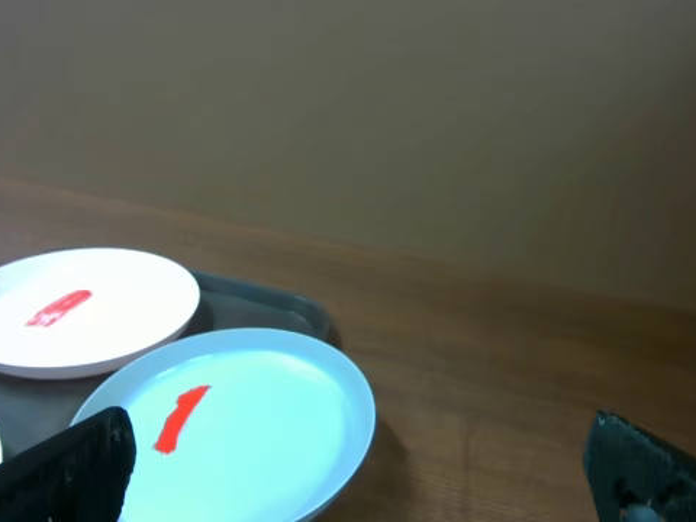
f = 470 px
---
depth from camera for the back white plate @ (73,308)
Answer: ~41.1 cm
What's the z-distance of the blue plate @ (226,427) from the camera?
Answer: ~31.3 cm
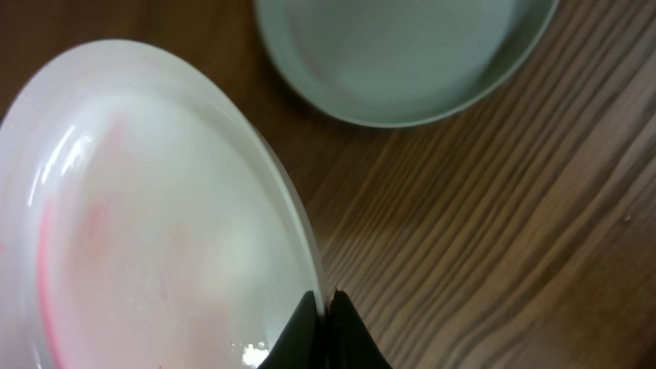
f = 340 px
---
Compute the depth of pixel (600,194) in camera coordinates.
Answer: ~20.7 cm
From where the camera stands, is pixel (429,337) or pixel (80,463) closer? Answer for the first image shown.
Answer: pixel (80,463)
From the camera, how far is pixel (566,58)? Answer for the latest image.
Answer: ~20.7 cm
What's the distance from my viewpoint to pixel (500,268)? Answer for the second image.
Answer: ~22.6 cm
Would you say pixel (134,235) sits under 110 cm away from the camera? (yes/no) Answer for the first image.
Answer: yes
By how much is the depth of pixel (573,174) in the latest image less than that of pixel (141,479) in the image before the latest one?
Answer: 6.3 cm
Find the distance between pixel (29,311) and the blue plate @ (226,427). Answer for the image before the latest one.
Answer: ~21.7 cm
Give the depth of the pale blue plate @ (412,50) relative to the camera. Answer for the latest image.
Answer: ~22.8 cm
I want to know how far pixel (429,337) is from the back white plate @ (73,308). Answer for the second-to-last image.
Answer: ~32.0 cm
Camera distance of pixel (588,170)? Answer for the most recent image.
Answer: ~20.8 cm
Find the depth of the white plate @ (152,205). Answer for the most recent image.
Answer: ~13.0 cm
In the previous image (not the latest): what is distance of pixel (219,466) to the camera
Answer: ~28.6 cm
